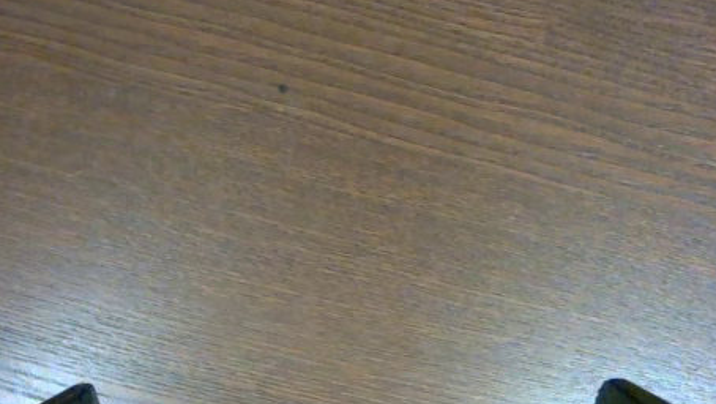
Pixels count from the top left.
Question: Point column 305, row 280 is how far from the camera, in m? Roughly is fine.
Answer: 0.23 metres

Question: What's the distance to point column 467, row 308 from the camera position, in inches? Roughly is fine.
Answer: 9 inches

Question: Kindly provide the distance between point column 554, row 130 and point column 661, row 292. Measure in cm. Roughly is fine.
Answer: 9 centimetres

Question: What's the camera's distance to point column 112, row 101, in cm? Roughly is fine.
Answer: 23 centimetres

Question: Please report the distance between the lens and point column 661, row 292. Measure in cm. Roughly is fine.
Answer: 22 centimetres

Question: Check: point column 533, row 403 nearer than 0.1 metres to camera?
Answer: No

